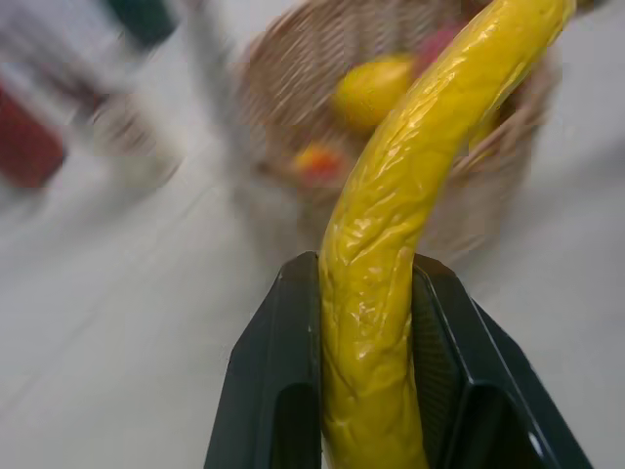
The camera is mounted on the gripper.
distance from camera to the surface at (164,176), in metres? 0.396 m
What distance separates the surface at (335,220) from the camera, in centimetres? 8.2 cm
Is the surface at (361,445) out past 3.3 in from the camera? No
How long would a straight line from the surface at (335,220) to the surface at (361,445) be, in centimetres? 4.3 cm
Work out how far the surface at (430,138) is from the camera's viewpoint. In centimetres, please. 8.0 cm
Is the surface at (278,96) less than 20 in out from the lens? Yes
